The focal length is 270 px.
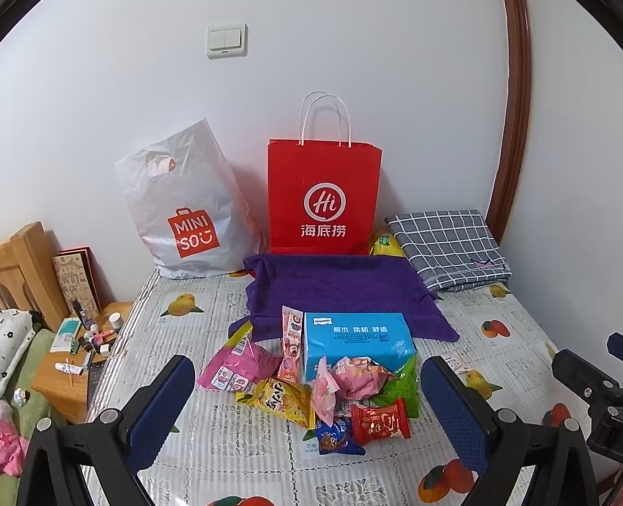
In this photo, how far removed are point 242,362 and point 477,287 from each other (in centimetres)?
57.0

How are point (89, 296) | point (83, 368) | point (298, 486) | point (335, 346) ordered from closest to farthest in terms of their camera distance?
point (298, 486)
point (335, 346)
point (83, 368)
point (89, 296)

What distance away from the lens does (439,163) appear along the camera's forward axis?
0.66 metres

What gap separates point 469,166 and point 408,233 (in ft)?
1.00

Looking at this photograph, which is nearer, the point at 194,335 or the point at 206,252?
the point at 194,335

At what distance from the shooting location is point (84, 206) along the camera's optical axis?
55.4 cm

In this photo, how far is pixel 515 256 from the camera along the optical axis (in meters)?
0.67

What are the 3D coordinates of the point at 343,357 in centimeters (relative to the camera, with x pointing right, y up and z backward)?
(4.2, -13.4, -33.0)

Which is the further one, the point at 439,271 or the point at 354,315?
the point at 439,271

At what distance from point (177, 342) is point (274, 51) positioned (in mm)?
614

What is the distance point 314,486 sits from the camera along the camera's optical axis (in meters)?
0.22

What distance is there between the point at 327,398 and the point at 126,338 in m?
0.37

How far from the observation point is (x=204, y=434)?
26.0cm

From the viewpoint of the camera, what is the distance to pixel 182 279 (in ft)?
1.79

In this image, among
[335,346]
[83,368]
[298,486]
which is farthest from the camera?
[83,368]

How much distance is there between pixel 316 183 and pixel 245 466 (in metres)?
0.48

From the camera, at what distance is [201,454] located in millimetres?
235

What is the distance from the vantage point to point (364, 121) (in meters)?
0.58

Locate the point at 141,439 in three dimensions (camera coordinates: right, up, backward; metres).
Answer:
(-0.051, -0.053, -0.054)

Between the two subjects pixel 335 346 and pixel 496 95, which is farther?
pixel 496 95

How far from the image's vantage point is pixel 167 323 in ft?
1.41

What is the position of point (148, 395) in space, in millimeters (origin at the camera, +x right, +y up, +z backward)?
(-54, -45, -68)

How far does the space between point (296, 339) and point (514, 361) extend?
0.41 meters
